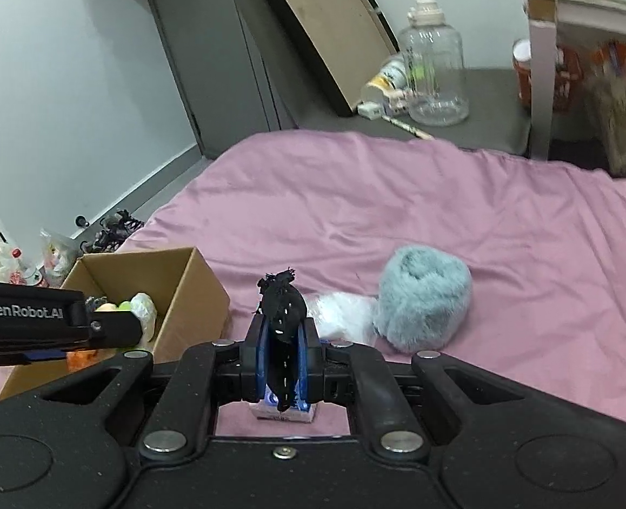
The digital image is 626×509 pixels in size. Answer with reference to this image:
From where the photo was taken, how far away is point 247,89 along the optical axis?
1353 mm

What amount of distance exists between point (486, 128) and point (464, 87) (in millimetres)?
83

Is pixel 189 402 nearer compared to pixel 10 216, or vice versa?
pixel 189 402

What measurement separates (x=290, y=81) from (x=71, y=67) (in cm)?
94.7

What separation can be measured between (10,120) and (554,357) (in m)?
1.490

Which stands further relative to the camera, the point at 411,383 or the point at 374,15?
the point at 374,15

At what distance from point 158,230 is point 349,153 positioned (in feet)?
0.965

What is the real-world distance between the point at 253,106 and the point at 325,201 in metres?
1.042

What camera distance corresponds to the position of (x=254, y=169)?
602mm

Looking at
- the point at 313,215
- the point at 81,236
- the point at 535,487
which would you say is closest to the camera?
the point at 535,487

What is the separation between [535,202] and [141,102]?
4.830 feet

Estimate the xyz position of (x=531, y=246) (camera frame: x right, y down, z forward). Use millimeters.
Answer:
(223, -4, 369)

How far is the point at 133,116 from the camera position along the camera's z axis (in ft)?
4.609

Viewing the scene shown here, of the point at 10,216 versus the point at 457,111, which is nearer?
the point at 457,111

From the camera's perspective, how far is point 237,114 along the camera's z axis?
146.9 cm

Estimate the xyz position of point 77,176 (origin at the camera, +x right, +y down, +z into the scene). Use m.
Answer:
(-0.863, -0.278, 1.279)

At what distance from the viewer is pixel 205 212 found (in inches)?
21.46

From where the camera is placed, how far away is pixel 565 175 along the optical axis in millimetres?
416

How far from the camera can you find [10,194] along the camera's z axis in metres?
1.080

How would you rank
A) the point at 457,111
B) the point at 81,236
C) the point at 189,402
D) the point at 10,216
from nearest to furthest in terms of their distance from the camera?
the point at 189,402 → the point at 457,111 → the point at 10,216 → the point at 81,236

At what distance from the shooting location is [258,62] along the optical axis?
124.3cm

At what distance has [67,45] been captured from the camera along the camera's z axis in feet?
3.535

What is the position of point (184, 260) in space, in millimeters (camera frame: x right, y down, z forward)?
(-117, 7, 356)
